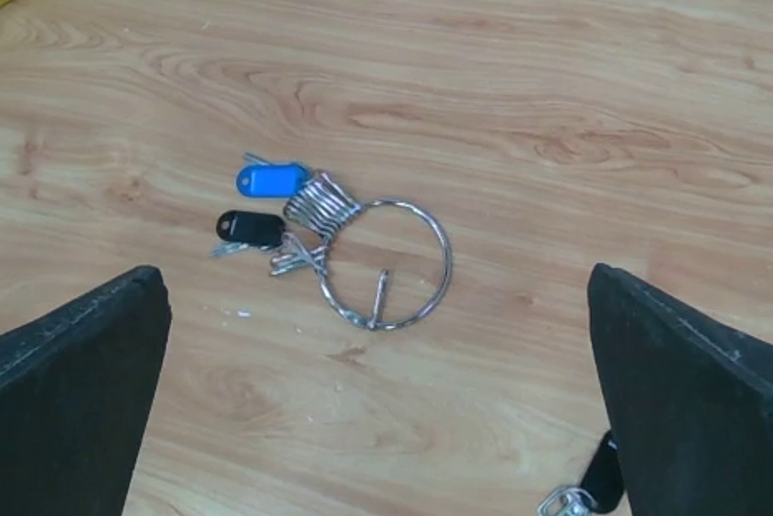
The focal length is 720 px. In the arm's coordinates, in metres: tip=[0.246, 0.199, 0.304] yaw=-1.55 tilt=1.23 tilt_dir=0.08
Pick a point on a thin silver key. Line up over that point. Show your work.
Thin silver key: at (564, 511)
Where the gripper would land: (449, 392)
Gap right in the image ≈ 0.061 m
Gap up in the image ≈ -0.064 m
Image right, in the arm's axes = (cos(yaw), sin(yaw)) = (cos(-1.55), sin(-1.55)) = (0.021, -1.000)
Image up, in the arm's axes = (-sin(yaw), cos(yaw)) = (1.000, 0.021)
Move = gap right * image right + gap up * image up = 0.061 * (0.021, -1.000) + (-0.064) * (1.000, 0.021) = (-0.063, -0.062) m
Goal = tip + move = (0.246, 0.199) + (-0.063, -0.062) = (0.183, 0.137) m
Length of the move = sqrt((-0.063)^2 + (-0.062)^2) = 0.088 m
Already lined up (within 0.02 m)? 0.088 >= 0.02, so no
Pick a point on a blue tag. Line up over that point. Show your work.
Blue tag: at (265, 182)
Where the gripper would land: (449, 392)
Gap right in the image ≈ -0.118 m
Gap up in the image ≈ 0.136 m
Image right, in the arm's axes = (cos(yaw), sin(yaw)) = (cos(-1.55), sin(-1.55)) = (0.021, -1.000)
Image up, in the arm's axes = (-sin(yaw), cos(yaw)) = (1.000, 0.021)
Move = gap right * image right + gap up * image up = -0.118 * (0.021, -1.000) + 0.136 * (1.000, 0.021) = (0.134, 0.121) m
Goal = tip + move = (0.246, 0.199) + (0.134, 0.121) = (0.380, 0.320) m
Length of the move = sqrt(0.134^2 + 0.121^2) = 0.181 m
Already lined up (within 0.02 m)? 0.181 >= 0.02, so no
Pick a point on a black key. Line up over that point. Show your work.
Black key: at (251, 228)
Where the gripper would land: (449, 392)
Gap right in the image ≈ -0.126 m
Gap up in the image ≈ 0.105 m
Image right, in the arm's axes = (cos(yaw), sin(yaw)) = (cos(-1.55), sin(-1.55)) = (0.021, -1.000)
Image up, in the arm's axes = (-sin(yaw), cos(yaw)) = (1.000, 0.021)
Move = gap right * image right + gap up * image up = -0.126 * (0.021, -1.000) + 0.105 * (1.000, 0.021) = (0.102, 0.128) m
Goal = tip + move = (0.246, 0.199) + (0.102, 0.128) = (0.348, 0.327) m
Length of the move = sqrt(0.102^2 + 0.128^2) = 0.164 m
Already lined up (within 0.02 m)? 0.164 >= 0.02, so no
